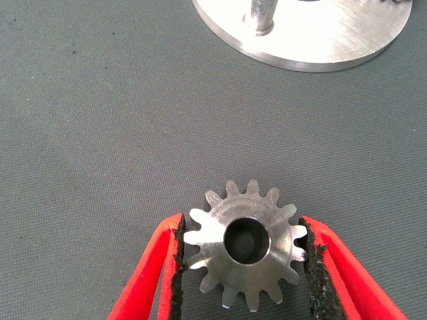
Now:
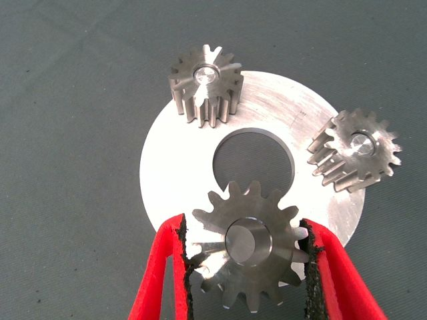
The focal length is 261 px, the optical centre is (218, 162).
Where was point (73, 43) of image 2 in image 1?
out of view
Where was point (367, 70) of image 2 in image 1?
out of view
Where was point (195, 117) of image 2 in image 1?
out of view
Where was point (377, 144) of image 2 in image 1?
out of view
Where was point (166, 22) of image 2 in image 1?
out of view
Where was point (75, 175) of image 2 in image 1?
out of view
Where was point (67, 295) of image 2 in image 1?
[103, 52]
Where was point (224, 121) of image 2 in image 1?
out of view
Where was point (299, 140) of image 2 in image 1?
out of view
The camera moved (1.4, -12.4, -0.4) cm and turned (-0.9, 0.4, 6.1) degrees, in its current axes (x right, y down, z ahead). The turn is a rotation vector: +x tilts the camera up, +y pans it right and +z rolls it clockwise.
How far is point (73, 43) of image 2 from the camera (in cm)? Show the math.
Same point in image 1: out of view, so can't triangulate
Depth ≈ 18.6 cm
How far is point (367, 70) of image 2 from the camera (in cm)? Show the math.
Same point in image 1: out of view, so can't triangulate
Depth ≈ 18.9 cm
